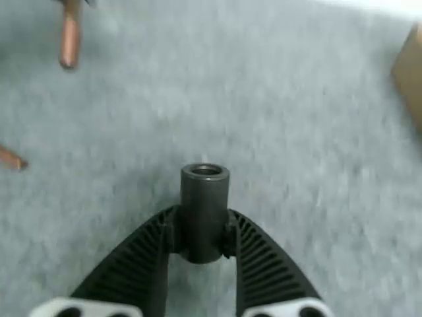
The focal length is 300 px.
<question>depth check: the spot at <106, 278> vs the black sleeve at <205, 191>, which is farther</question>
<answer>It would be the black sleeve at <205, 191>.</answer>
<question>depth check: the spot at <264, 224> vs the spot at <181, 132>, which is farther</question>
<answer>It would be the spot at <181, 132>.</answer>
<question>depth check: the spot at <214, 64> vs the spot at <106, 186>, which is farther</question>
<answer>It would be the spot at <214, 64>.</answer>
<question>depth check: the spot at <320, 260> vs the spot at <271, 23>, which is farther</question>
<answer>It would be the spot at <271, 23>.</answer>
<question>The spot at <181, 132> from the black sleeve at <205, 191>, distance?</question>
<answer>Close to 0.161 m.</answer>
